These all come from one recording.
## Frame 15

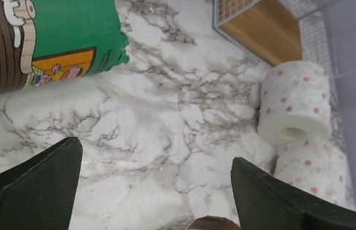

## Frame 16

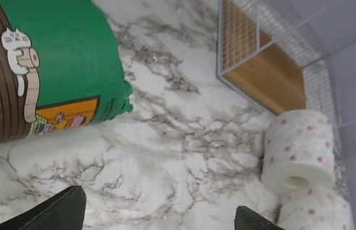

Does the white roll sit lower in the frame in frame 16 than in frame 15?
yes
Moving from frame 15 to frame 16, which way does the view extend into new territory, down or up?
up
